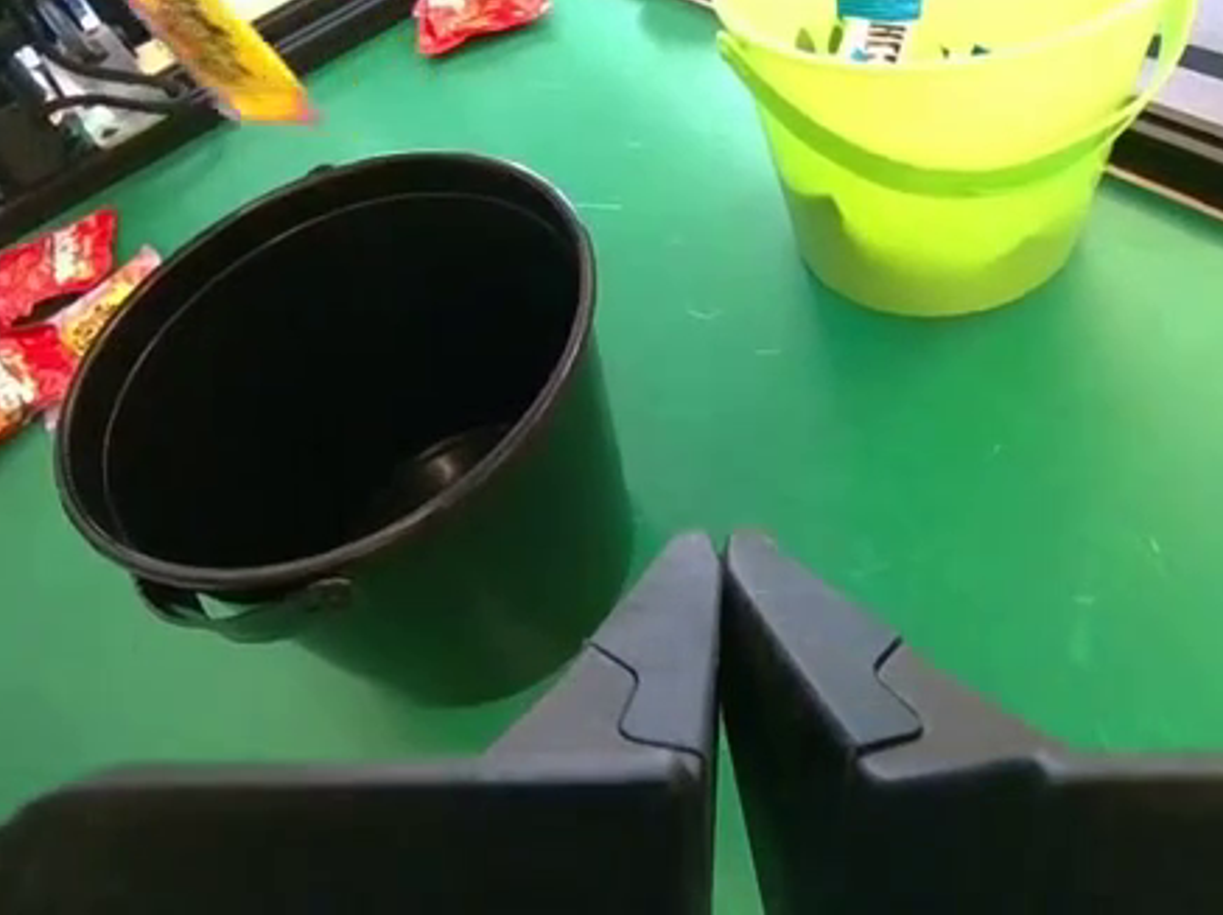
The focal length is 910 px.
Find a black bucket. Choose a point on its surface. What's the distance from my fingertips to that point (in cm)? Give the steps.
Where the fingertips would meet: at (725, 566), depth: about 10.9 cm
Black bucket: at (337, 465), depth: about 32.5 cm
Ahead = object depth - fingertip depth = 32.5 - 10.9 = 21.6 cm
Right of the fingertips: about -11.8 cm
Down from the fingertips: about 0.1 cm
Distance = sqrt(ahead^2 + right^2 + down^2) = sqrt(21.6^2 + (-11.8)^2 + 0.1^2) = 24.6 cm
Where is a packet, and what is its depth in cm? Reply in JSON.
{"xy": [488, 1], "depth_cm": 55.9}
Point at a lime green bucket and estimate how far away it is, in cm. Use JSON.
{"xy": [941, 149], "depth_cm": 26.7}
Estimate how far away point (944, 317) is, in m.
0.34
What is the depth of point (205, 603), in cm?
20.4
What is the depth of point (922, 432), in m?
0.31
